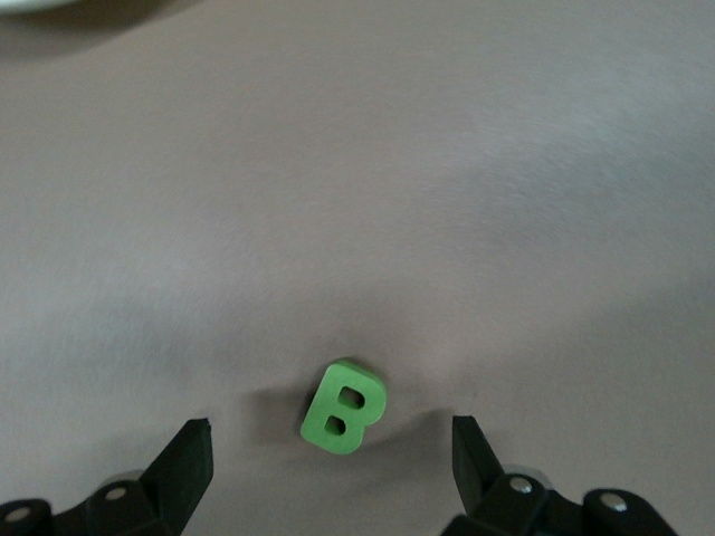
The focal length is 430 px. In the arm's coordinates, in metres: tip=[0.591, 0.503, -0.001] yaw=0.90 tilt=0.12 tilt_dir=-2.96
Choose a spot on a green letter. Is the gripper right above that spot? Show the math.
Green letter: pixel (351, 396)
Where the gripper would land: (331, 427)
Error right in the image ≈ 0.008 m
Error up in the image ≈ 0.013 m
Image right, in the arm's axes = (cos(yaw), sin(yaw)) = (cos(0.90), sin(0.90)) = (0.622, 0.783)
Image up, in the arm's axes = (-sin(yaw), cos(yaw)) = (-0.783, 0.622)
Move = error right * image right + error up * image up = 0.008 * (0.622, 0.783) + 0.013 * (-0.783, 0.622) = (-0.005, 0.014) m
Goal = tip + move = (0.591, 0.503) + (-0.005, 0.014) = (0.586, 0.517) m
Distance to move = sqrt((-0.005)^2 + 0.014^2) = 0.015 m
Lined up (within 0.02 m)? 0.015 < 0.02, so yes
